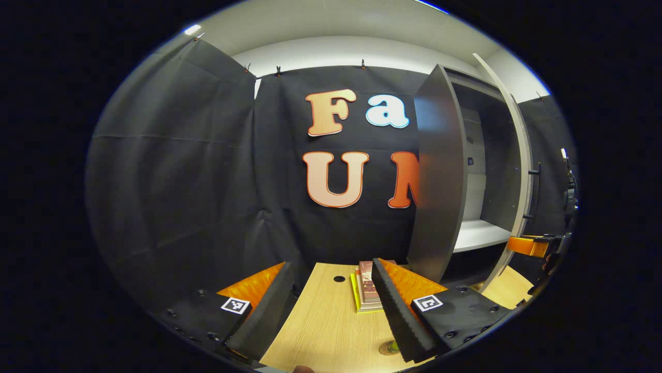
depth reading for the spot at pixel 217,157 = 54.9 centimetres.
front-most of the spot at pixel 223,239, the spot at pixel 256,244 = The spot at pixel 223,239.
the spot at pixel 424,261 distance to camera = 45.6 centimetres.
